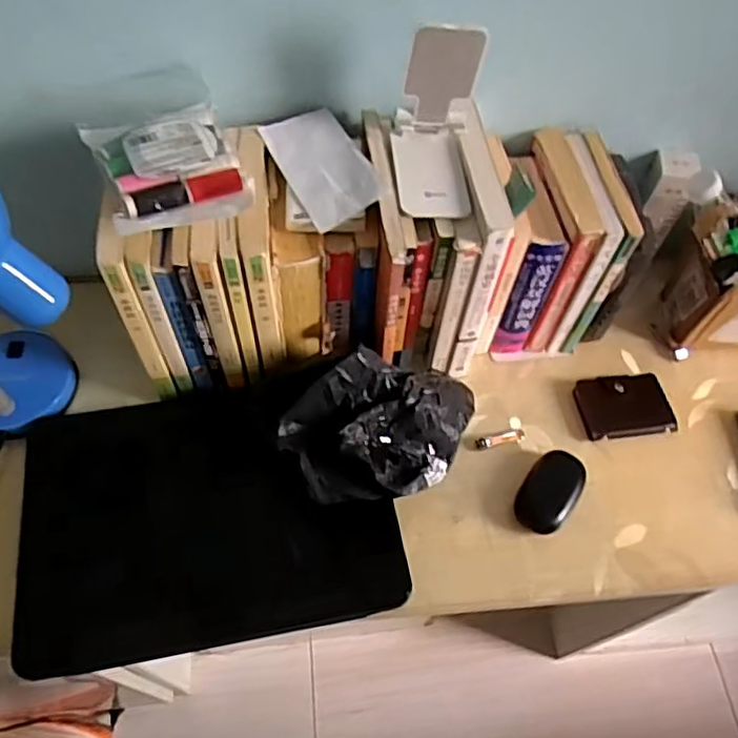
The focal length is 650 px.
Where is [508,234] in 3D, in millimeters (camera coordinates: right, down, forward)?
(123, -118, 578)

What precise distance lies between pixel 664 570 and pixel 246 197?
539 mm

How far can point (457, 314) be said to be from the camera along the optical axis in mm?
665

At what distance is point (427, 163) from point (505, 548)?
15.18 inches

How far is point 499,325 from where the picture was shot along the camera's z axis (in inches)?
29.38

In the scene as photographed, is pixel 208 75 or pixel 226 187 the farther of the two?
pixel 208 75

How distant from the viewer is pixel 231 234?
1.830ft

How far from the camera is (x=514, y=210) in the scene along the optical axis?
1.954 ft

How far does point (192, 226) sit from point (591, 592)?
511mm

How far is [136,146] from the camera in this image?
56.7 centimetres

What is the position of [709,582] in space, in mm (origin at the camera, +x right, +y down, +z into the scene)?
(337, 212, 648)

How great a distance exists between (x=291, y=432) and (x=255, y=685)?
795mm

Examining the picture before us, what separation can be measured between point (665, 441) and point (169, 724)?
3.197 ft

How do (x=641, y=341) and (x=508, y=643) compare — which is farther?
(x=508, y=643)

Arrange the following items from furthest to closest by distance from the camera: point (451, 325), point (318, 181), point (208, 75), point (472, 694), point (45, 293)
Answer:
point (208, 75) → point (472, 694) → point (451, 325) → point (318, 181) → point (45, 293)

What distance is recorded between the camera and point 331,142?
0.62 m

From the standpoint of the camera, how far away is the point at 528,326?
2.443 ft

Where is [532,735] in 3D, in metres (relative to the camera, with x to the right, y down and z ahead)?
(0.279, 0.626, 1.119)

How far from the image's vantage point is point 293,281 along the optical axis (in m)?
0.60

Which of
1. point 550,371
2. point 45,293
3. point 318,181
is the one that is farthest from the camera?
point 550,371

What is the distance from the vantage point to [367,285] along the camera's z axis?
64.1 cm

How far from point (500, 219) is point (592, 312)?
213mm
